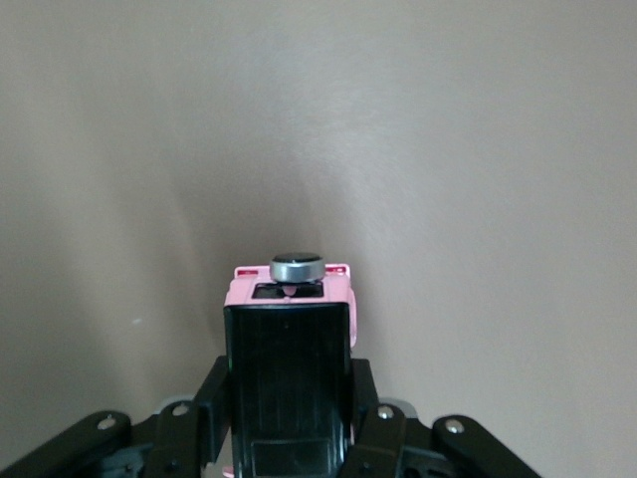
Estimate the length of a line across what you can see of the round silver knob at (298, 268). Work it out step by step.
Real size ≈ 2.1 cm
Opposite edges: (270, 268), (324, 268)
Size in pixels = 324 - 270 = 54 px
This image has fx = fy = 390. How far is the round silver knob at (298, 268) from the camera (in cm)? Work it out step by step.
Distance = focal length × real size / size in pixels = 390 × 2.1 / 54 = 15.2 cm
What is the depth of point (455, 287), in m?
0.226
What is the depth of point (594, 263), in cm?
22.6
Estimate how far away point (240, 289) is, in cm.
14.4
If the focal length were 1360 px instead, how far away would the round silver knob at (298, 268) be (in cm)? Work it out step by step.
Distance = focal length × real size / size in pixels = 1360 × 2.1 / 54 = 52.9 cm
